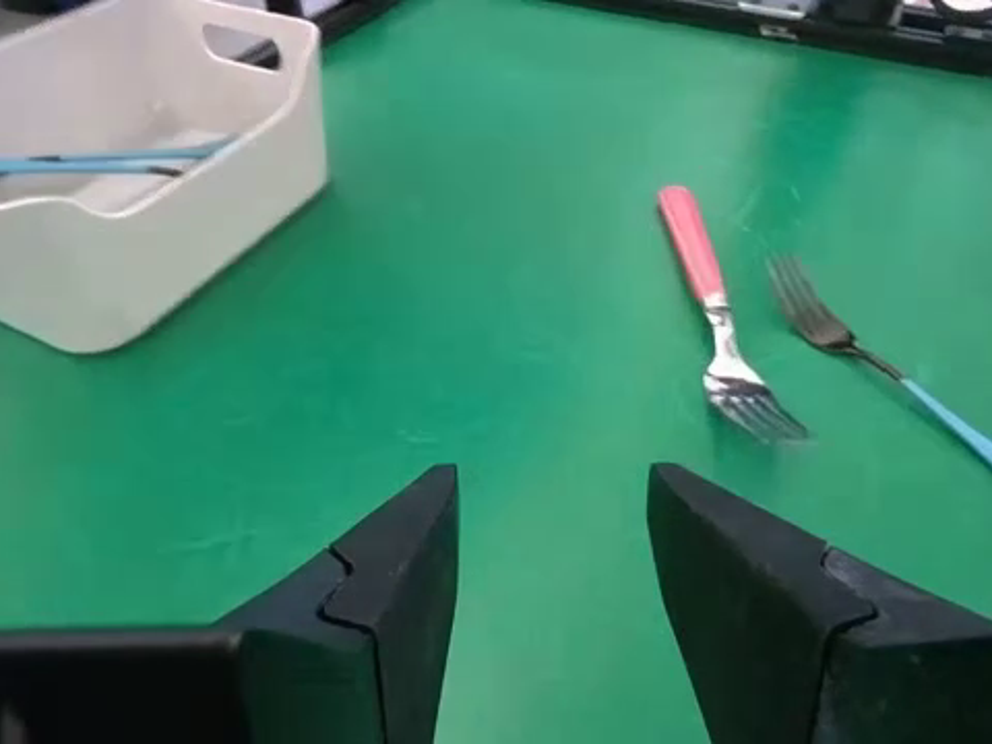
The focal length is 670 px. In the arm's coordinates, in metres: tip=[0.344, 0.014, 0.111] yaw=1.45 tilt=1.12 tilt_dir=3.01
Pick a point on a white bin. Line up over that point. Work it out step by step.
White bin: pixel (71, 255)
Going straight down, the gripper lands at: (525, 724)
Error right in the picture ≈ -0.175 m
Error up in the picture ≈ 0.152 m
Picture right, in the arm's axes = (cos(yaw), sin(yaw)) = (cos(1.45), sin(1.45)) = (0.121, 0.993)
Picture up, in the arm's axes = (-sin(yaw), cos(yaw)) = (-0.993, 0.121)
Move = error right · picture right + error up · picture up = -0.175 · (0.121, 0.993) + 0.152 · (-0.993, 0.121) = (-0.172, -0.155) m
New position = tip + move = (0.344, 0.014) + (-0.172, -0.155) = (0.172, -0.141) m
Distance to move = √((-0.172)² + (-0.155)²) = 0.232 m
Already lined up (within 0.02 m)? 0.232 ≥ 0.02, so no
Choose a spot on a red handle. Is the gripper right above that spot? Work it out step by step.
Red handle: pixel (678, 205)
Going straight down, the gripper lands at: (525, 724)
Error right in the picture ≈ 0.089 m
Error up in the picture ≈ 0.249 m
Picture right, in the arm's axes = (cos(yaw), sin(yaw)) = (cos(1.45), sin(1.45)) = (0.121, 0.993)
Picture up, in the arm's axes = (-sin(yaw), cos(yaw)) = (-0.993, 0.121)
Move = error right · picture right + error up · picture up = 0.089 · (0.121, 0.993) + 0.249 · (-0.993, 0.121) = (-0.236, 0.119) m
New position = tip + move = (0.344, 0.014) + (-0.236, 0.119) = (0.108, 0.133) m
Distance to move = √((-0.236)² + 0.119²) = 0.264 m
Lined up (within 0.02 m)? 0.264 ≥ 0.02, so no
